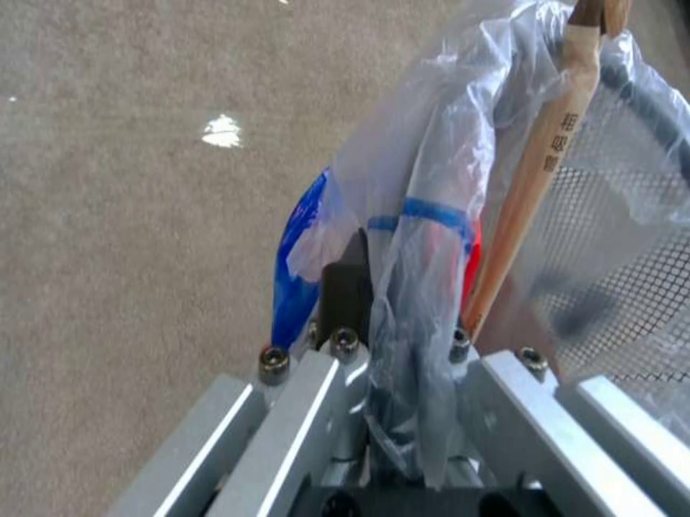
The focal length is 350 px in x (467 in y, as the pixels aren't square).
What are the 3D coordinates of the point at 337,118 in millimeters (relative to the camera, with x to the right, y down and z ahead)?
(-12, -171, 573)

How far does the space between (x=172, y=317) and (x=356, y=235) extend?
1.129 ft

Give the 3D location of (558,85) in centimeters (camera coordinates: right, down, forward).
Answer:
(6.8, -4.2, 11.2)

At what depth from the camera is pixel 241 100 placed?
0.50 metres

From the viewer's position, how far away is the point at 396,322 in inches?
3.86

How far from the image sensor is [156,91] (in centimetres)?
44.5

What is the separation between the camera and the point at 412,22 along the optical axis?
0.72 meters

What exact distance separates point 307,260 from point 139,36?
1.464 ft

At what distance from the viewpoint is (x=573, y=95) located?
0.11 meters

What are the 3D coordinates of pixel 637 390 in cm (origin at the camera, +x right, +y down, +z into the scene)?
(15.4, 5.2, 18.5)

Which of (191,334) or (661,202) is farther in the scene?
(191,334)

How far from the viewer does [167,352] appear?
1.270 ft

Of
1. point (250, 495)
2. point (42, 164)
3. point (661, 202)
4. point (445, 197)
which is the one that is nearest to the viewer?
point (250, 495)

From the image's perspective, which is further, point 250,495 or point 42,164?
point 42,164

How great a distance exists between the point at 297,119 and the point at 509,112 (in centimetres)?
45.3

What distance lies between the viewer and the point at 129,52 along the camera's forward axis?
44.0 cm

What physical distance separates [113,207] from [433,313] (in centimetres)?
41.7

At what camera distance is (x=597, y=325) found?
0.19 meters

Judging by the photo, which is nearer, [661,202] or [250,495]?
[250,495]

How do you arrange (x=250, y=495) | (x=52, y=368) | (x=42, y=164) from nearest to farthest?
(x=250, y=495) < (x=52, y=368) < (x=42, y=164)

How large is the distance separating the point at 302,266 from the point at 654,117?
0.15m

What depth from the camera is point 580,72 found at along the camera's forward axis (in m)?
0.11

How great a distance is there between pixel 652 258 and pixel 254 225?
0.40 m
